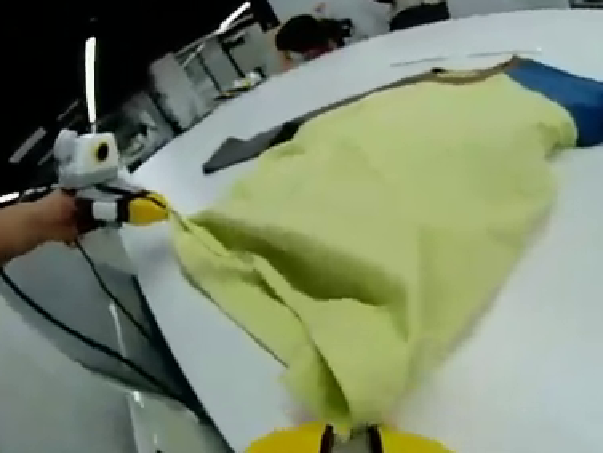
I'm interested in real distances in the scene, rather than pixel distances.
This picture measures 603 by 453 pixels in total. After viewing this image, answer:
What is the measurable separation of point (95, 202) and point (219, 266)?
208 millimetres

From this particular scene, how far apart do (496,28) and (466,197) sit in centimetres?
65.1

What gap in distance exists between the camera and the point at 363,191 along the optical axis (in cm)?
22.2

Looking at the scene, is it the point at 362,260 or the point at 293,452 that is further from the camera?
the point at 362,260

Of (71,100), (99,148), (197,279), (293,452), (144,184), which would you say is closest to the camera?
(293,452)

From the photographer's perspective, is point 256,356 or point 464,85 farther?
point 464,85

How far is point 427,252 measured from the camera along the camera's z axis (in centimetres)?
14.6

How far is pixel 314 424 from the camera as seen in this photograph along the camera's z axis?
93 millimetres

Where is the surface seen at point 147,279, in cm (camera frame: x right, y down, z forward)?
(-17.9, 5.6, 36.1)

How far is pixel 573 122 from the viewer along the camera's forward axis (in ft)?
0.560

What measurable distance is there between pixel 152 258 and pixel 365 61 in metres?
0.643

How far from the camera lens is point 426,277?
0.443 ft

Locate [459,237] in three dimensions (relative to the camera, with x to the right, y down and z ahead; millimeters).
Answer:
(73, 4, 145)

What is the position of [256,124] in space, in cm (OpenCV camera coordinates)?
(-9.9, -22.3, 71.0)

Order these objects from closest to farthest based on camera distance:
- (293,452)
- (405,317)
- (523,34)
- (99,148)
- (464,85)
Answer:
(293,452), (405,317), (464,85), (99,148), (523,34)

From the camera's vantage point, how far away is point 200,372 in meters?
0.191

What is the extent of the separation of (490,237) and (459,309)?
4.1 centimetres

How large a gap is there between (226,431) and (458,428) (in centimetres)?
11.3

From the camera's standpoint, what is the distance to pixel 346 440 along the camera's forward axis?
0.341 ft

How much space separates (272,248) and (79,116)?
237.74 inches

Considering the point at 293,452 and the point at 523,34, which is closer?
the point at 293,452

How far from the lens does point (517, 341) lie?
0.101 metres

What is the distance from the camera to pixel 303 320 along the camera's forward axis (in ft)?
0.560
